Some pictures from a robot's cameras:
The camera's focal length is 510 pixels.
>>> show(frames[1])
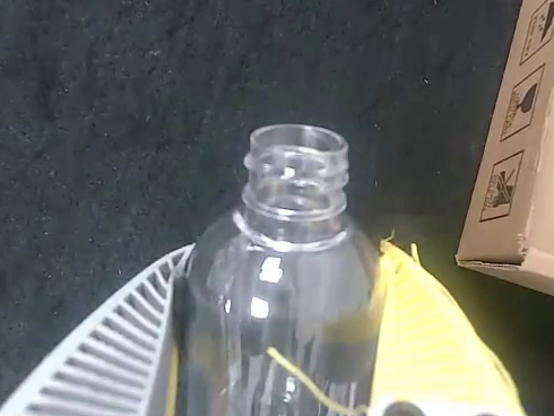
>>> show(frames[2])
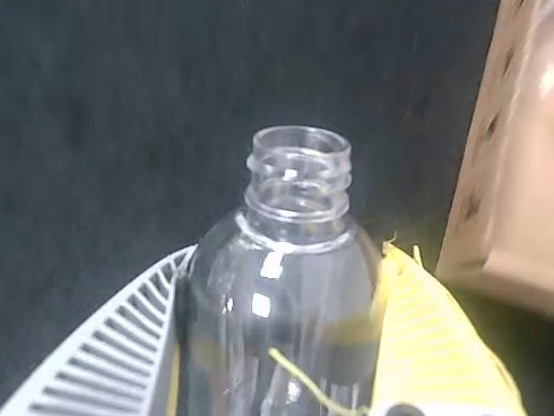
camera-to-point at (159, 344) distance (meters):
0.10
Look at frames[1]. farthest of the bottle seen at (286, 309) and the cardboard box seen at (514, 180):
cardboard box
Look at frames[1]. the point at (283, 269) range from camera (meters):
0.10
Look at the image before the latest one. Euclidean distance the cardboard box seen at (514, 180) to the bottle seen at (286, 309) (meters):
0.10
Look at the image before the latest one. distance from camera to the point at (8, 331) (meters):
0.19
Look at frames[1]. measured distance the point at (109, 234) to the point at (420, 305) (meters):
0.13
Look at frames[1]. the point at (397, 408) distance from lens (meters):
0.08
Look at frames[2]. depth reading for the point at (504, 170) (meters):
0.19
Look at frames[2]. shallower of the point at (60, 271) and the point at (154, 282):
point at (154, 282)
